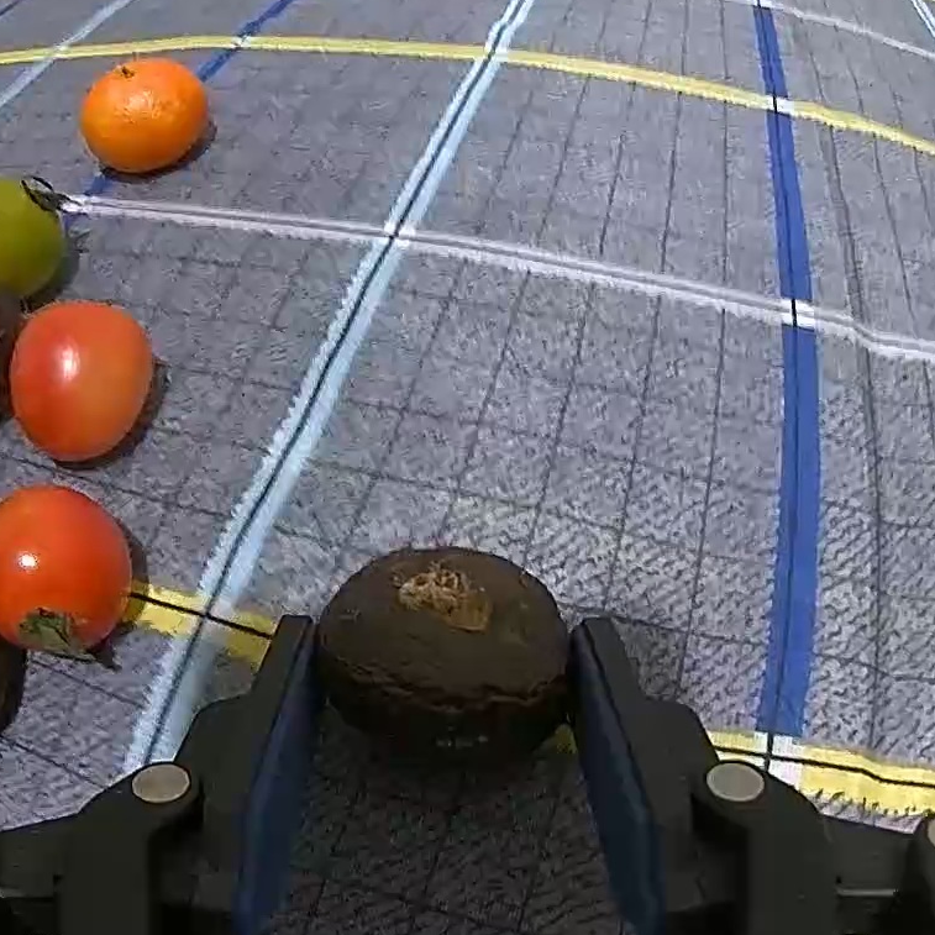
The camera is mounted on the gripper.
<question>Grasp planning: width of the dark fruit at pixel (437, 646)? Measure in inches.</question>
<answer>1.4 inches</answer>
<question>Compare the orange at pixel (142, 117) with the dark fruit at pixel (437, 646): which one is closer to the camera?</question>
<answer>The dark fruit</answer>
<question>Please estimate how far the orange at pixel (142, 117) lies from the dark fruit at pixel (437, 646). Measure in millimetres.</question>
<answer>180 millimetres</answer>
